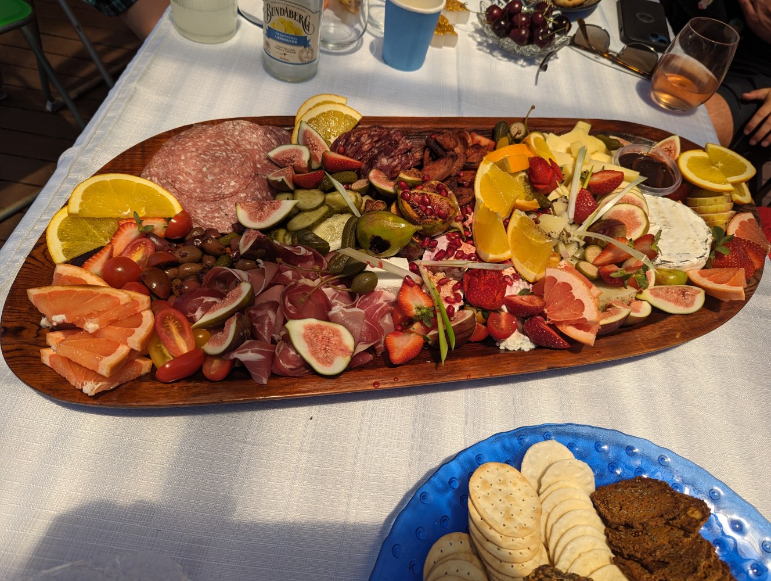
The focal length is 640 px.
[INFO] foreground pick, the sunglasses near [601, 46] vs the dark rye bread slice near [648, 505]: the dark rye bread slice
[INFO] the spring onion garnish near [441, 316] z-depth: 0.50 m
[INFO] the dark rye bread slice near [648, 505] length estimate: 0.08 m
